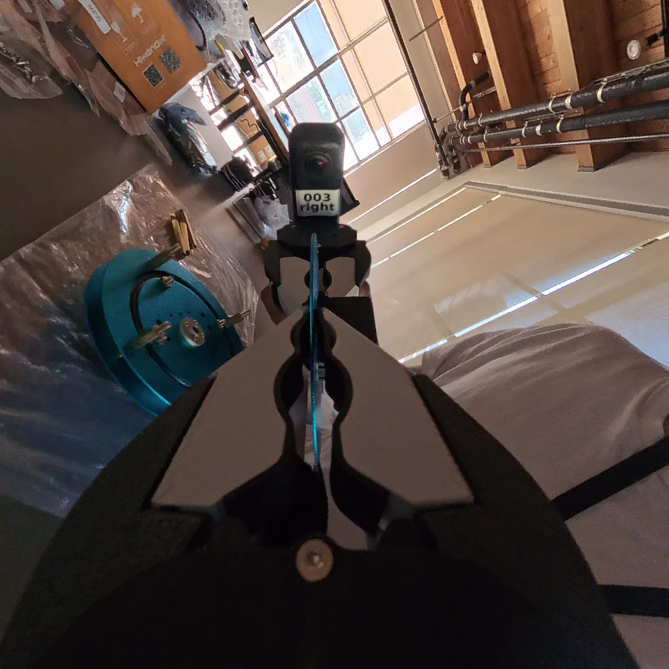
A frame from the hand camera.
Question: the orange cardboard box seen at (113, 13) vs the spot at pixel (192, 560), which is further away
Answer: Looks like the orange cardboard box seen at (113, 13).

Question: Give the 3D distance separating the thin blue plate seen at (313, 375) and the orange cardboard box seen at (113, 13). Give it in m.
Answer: Approximately 0.422 m.

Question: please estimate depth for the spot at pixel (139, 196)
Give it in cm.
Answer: 28.6 cm or so.

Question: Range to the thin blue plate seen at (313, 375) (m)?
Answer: Looks like 0.158 m.

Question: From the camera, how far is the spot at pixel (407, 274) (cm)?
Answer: Estimated at 404.3 cm.

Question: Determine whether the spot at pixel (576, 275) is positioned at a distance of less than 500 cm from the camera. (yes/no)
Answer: yes

